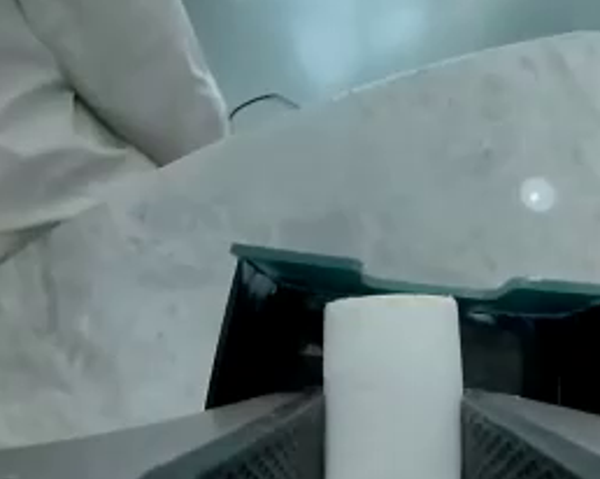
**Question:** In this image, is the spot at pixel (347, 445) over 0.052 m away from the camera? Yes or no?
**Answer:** yes

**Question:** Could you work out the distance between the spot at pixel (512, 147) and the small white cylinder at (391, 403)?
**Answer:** Estimated: 0.153 m.

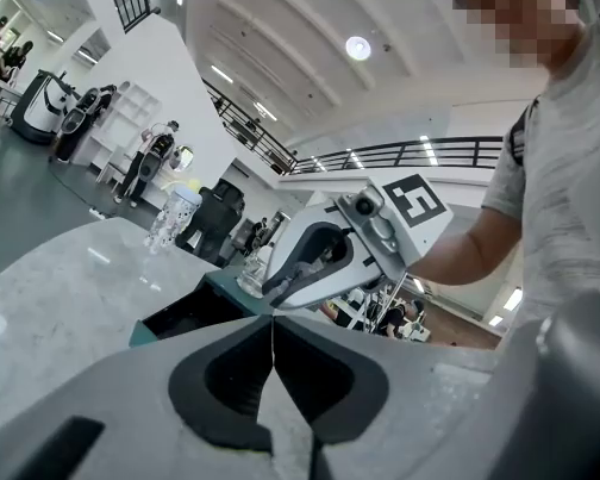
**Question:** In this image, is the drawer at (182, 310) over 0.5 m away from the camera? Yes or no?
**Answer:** no

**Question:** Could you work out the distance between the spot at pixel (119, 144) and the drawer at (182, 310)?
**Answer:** Estimated: 3.984 m.

